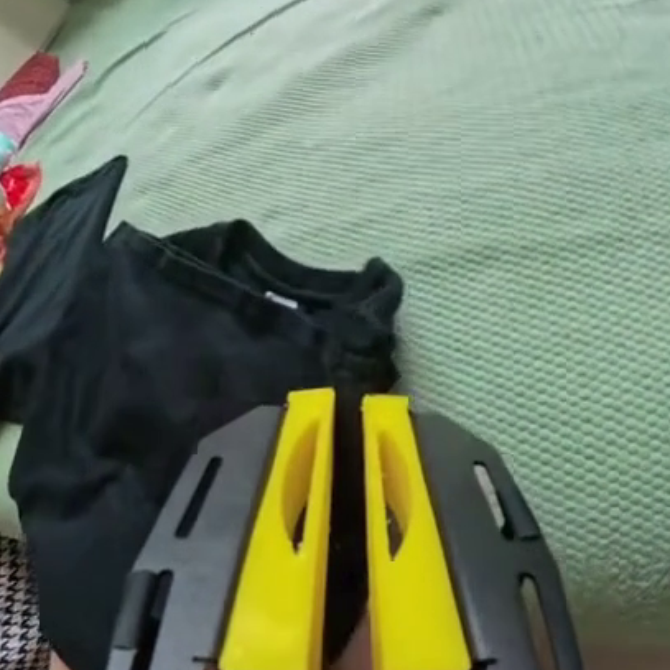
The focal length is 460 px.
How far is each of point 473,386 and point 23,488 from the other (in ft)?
1.622

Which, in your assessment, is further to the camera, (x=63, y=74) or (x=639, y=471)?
(x=63, y=74)

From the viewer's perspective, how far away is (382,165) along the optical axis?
0.382 m

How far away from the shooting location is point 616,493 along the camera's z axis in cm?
21.8

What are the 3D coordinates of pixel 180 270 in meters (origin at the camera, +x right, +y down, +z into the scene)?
(-0.151, -0.066, 0.441)

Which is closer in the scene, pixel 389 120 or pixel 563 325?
pixel 563 325

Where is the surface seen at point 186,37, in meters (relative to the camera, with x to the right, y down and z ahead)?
(-0.264, -0.537, 0.719)

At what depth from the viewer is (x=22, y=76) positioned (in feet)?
3.323

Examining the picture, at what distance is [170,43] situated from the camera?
74.7cm

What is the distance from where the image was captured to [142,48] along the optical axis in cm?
81.6

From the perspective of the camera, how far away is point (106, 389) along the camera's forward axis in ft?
1.425

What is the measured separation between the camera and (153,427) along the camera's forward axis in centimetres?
38.3

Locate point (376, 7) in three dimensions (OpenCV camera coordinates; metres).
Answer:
(0.044, -0.403, 0.492)

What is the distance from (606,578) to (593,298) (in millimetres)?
171

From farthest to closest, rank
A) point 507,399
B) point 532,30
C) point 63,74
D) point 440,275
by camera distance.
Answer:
point 63,74 > point 532,30 > point 440,275 > point 507,399

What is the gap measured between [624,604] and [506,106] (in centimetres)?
37.6

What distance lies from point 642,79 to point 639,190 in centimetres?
11.8

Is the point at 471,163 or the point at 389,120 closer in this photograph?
the point at 471,163

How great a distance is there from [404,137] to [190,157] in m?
0.273

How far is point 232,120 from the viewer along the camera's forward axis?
515mm

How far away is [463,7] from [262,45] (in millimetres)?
277

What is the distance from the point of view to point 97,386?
1.459ft

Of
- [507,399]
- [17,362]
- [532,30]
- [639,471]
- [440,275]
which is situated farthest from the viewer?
[17,362]
